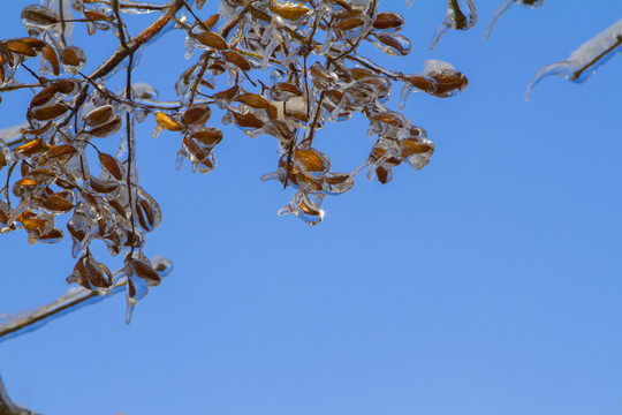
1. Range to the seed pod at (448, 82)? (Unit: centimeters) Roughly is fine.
I'd say 38 centimeters.
